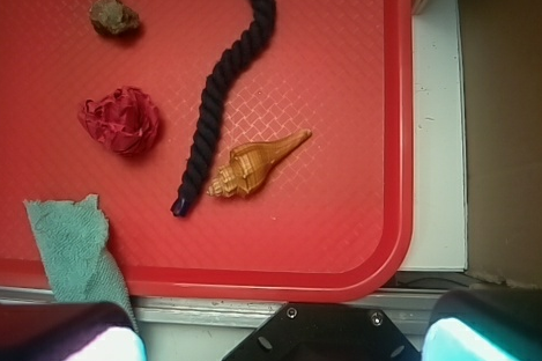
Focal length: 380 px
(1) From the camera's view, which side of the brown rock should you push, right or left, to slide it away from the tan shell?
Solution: right
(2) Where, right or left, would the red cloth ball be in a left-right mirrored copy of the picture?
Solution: right
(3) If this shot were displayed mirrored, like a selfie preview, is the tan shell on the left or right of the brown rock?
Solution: left
